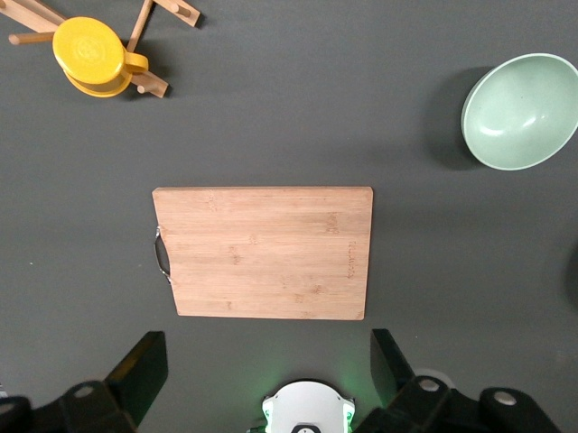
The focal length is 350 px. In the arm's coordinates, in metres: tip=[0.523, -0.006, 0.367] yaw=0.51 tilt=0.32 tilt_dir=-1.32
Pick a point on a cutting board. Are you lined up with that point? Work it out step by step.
Cutting board: at (272, 253)
Where the gripper would land: (305, 163)
Offset right in the picture ≈ -0.052 m
Offset up in the picture ≈ -0.143 m
Picture right, in the arm's axes = (cos(yaw), sin(yaw)) = (cos(0.51), sin(0.51)) = (0.873, 0.488)
Picture up, in the arm's axes = (-sin(yaw), cos(yaw)) = (-0.488, 0.873)
Move = offset right × picture right + offset up × picture up = -0.052 × (0.873, 0.488) + (-0.143) × (-0.488, 0.873) = (0.024, -0.150) m
Target = tip + move = (0.523, -0.006) + (0.024, -0.150) = (0.547, -0.156) m
Length of the move = √(0.024² + (-0.150)²) = 0.152 m
Lined up (within 0.02 m)? 0.152 ≥ 0.02, so no
